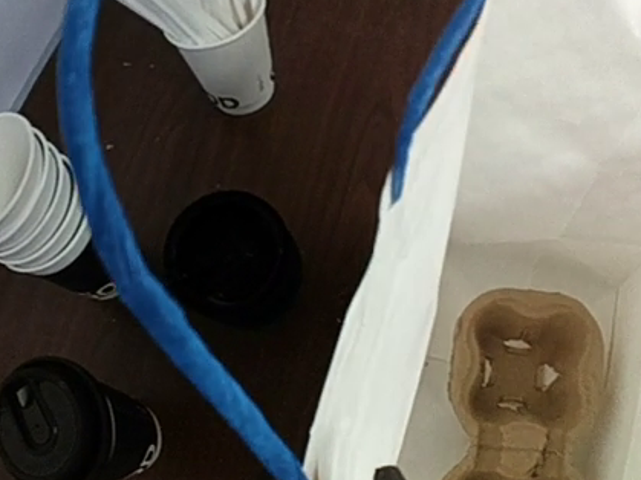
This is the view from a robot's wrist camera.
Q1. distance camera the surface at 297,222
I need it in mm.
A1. Roughly 426 mm.

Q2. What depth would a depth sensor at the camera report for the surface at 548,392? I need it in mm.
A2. Roughly 336 mm.

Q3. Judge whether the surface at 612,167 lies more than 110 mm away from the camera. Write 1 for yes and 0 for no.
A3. 1

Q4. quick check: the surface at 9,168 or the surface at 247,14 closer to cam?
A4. The surface at 9,168.

